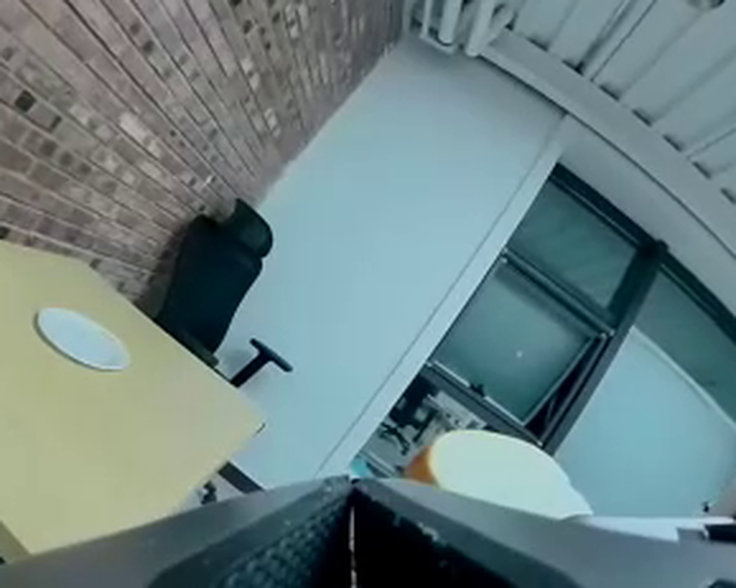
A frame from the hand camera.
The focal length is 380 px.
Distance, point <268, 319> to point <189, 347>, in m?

0.70

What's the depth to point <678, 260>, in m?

2.38

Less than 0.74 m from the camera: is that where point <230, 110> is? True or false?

false

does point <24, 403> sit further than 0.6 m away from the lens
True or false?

false

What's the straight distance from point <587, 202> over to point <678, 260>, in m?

0.86

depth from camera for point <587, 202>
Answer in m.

2.39

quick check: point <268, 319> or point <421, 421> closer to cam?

point <268, 319>

